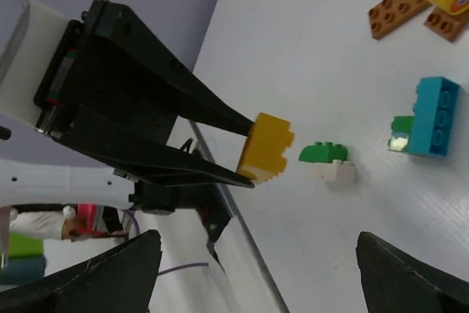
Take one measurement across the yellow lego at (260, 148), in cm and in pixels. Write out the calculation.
Physical size ≈ 2.3 cm
Opposite edges: (244, 143), (282, 155)
Size in pixels = sqrt((282 - 244)^2 + (155 - 143)^2) = 40 px
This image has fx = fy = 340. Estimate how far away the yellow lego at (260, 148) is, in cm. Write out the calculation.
Depth = focal length * physical size / size in pixels = 340 * 2.3 / 40 = 19.5 cm
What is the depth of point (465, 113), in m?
0.286
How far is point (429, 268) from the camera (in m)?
0.099
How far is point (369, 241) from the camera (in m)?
0.130
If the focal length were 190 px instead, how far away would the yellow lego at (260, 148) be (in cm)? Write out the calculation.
Depth = focal length * physical size / size in pixels = 190 * 2.3 / 40 = 10.9 cm
